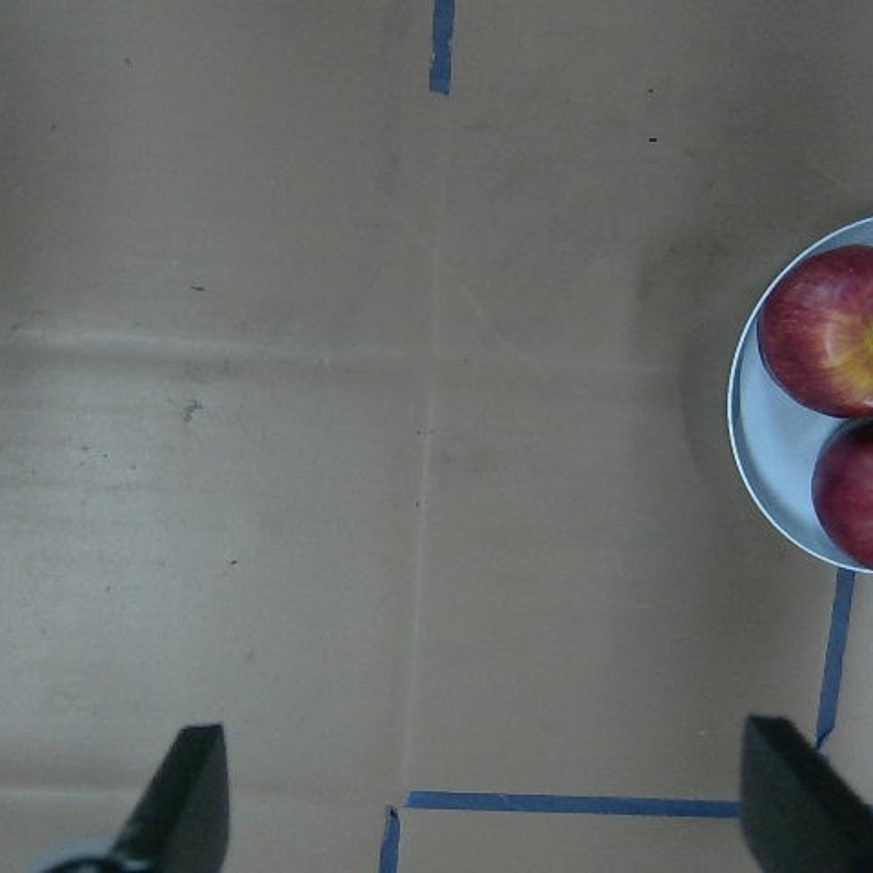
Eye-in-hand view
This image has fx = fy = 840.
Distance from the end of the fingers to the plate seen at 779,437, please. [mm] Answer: 328mm from the fingertips.
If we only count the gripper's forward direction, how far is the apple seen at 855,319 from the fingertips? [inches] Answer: Looks like 8.5in.
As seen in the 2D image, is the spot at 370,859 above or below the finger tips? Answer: The spot at 370,859 appears below the finger tips in the 2D image.
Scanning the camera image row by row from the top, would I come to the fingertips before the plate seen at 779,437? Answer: No.
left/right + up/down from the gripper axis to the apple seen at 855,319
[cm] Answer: Go 17.5cm right and 8.8cm up.
